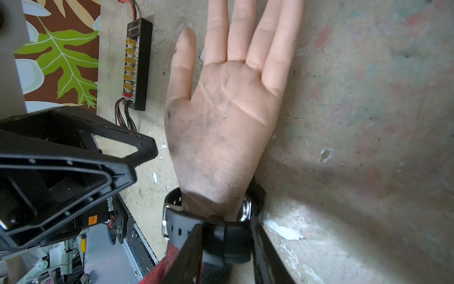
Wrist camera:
To line the gripper up with the palm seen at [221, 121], it should move 0.004 metres to the left and 0.051 metres up.
In the gripper's forward direction, the gap from the tips to the palm measures 0.040 metres.
